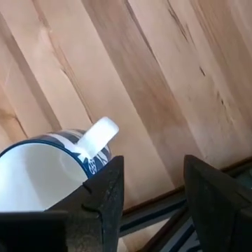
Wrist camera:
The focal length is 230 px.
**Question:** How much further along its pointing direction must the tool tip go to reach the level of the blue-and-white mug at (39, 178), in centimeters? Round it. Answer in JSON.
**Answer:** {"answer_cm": 9}

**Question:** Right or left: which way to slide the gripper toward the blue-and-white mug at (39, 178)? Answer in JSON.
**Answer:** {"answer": "left"}

